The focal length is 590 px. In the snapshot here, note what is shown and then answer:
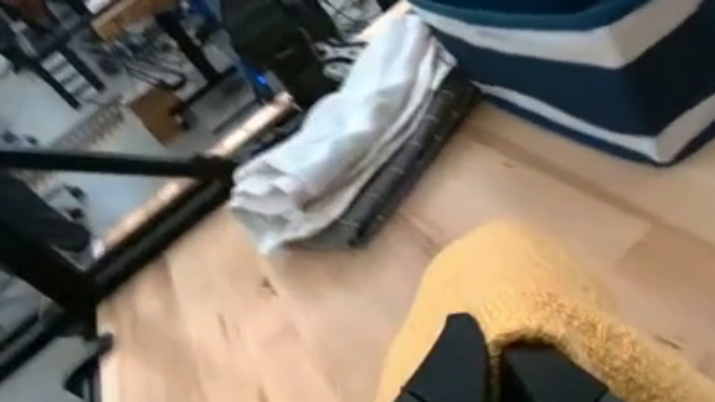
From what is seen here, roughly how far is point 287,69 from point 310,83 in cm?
3.4

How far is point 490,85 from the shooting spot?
487 mm

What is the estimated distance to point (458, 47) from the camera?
45.8cm

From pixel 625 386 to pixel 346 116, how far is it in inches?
19.94

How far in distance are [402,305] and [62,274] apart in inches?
17.37

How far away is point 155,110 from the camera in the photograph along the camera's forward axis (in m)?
3.640

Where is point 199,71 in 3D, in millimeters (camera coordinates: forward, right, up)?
(3622, -907, 750)

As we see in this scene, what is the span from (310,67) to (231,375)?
0.387m

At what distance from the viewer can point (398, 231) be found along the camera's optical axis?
1.601 ft

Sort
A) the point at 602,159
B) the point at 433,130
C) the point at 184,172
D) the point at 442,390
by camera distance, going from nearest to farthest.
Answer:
the point at 442,390 → the point at 602,159 → the point at 433,130 → the point at 184,172

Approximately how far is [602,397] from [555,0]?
22.94 inches

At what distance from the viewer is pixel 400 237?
480mm

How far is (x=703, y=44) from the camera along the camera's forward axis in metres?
0.318

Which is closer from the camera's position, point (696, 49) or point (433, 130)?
point (696, 49)

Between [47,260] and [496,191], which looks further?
[47,260]

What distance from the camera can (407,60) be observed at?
58.0 centimetres

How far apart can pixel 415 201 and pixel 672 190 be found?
21.4 cm

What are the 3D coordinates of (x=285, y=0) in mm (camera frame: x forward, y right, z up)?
(677, -76, 219)

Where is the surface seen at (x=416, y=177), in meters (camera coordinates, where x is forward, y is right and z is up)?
(0.526, 0.055, 0.021)

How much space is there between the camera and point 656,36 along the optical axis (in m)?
0.303

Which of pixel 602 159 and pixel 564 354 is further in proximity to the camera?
pixel 602 159

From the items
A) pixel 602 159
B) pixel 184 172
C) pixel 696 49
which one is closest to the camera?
pixel 696 49

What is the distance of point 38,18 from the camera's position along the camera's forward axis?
2239 mm
